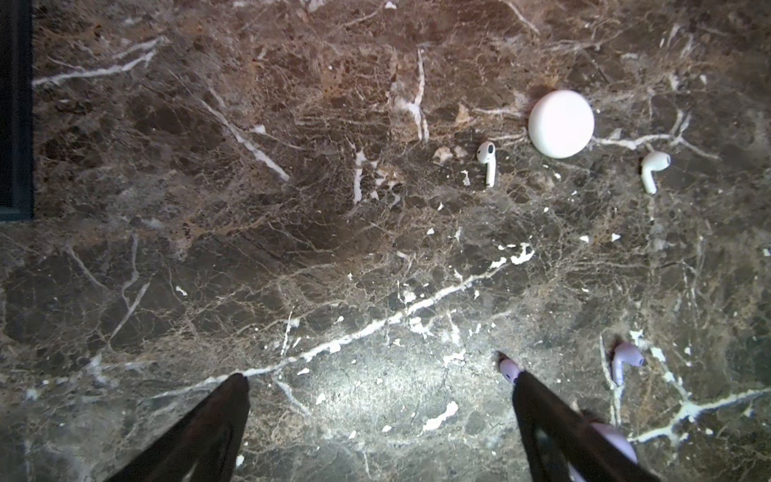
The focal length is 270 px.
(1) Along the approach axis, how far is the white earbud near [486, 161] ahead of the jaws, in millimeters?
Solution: 154
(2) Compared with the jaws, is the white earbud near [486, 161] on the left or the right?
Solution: right
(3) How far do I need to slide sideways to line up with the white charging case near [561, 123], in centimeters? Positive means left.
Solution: -14.7
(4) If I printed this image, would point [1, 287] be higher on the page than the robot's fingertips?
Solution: yes
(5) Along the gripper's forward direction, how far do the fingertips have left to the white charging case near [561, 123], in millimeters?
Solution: 162
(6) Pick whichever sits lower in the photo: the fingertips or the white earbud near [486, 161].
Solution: the fingertips
